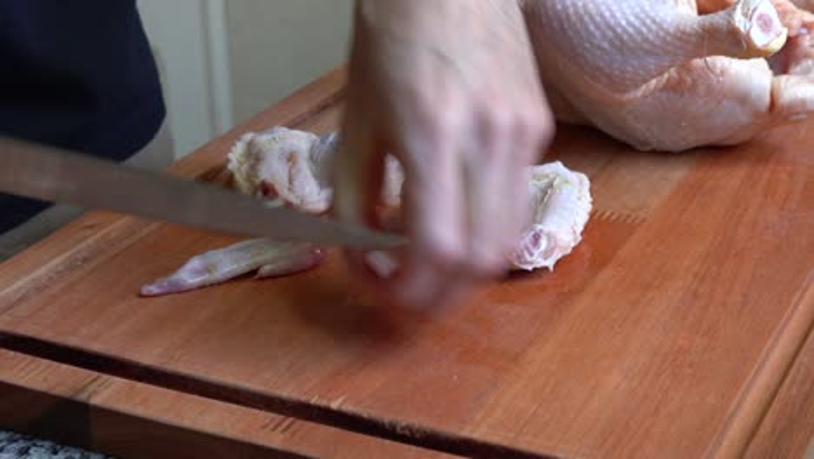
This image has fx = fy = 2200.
Of the surface at column 752, row 96 and the surface at column 37, row 345, which has the smaller depth? the surface at column 37, row 345
What distance is the pale chicken meat at pixel column 312, row 193 from the camera at, in cm? Roughly is fine. 97 cm
From the camera, how far is the surface at column 741, row 332, in cm? Roughly is fine. 87 cm
Depth reading at the surface at column 228, row 350, in cm? Roughly is fine. 87 cm
Length of the straight line joining the pale chicken meat at pixel column 312, row 193 and the surface at column 228, row 350, in cm? Roughly is fine. 12 cm
